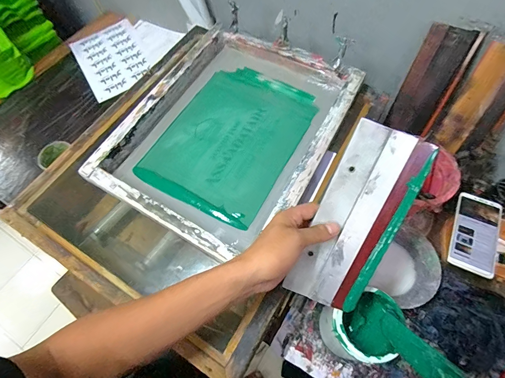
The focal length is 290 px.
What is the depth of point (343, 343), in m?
0.427
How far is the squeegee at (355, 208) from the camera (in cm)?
36.9
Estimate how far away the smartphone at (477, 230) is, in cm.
55.2
